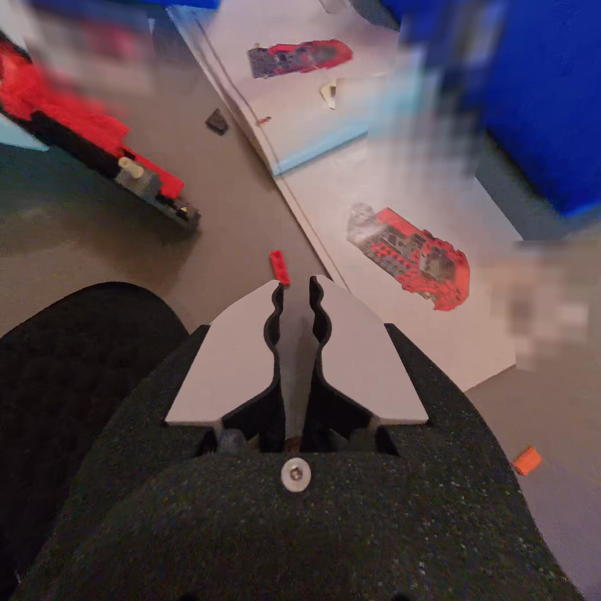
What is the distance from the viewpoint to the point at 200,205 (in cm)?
18.2

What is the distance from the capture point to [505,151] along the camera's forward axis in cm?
18.3

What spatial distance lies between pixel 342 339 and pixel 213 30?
276mm

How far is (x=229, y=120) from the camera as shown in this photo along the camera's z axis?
19.4 centimetres

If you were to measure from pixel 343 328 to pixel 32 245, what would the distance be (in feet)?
0.75

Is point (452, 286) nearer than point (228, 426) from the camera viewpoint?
No

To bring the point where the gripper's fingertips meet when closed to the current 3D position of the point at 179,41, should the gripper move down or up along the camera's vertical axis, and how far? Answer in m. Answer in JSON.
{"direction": "up", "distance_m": 0.203}

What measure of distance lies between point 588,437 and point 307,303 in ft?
0.61

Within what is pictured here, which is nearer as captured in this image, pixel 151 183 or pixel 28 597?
pixel 28 597

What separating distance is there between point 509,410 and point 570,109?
6.68 inches

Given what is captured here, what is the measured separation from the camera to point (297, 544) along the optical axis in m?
0.04

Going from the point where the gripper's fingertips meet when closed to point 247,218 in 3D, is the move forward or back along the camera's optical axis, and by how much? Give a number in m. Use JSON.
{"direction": "forward", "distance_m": 0.036}

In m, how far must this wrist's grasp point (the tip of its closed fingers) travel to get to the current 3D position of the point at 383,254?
0.07

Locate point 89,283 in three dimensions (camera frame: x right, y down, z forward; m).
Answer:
(-0.145, -0.012, 0.173)

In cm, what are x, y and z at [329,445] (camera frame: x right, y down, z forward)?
(1.8, 8.7, 15.1)

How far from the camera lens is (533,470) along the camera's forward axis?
14.8 centimetres

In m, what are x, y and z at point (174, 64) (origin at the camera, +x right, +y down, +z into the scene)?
(-0.102, -0.191, 0.204)

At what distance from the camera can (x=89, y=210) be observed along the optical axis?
0.600ft

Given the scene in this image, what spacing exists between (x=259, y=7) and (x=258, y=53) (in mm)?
49

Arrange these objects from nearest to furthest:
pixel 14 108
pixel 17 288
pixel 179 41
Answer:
1. pixel 14 108
2. pixel 17 288
3. pixel 179 41

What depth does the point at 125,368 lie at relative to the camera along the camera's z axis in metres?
0.14

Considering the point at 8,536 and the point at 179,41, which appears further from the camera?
the point at 179,41

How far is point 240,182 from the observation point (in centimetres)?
18.5

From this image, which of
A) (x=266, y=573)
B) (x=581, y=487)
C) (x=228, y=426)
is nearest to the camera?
(x=266, y=573)

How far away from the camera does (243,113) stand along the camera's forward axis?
0.17m

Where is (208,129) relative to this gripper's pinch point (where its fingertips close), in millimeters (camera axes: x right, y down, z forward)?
(-69, -121, 49)

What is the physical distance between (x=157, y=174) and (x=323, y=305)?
104mm
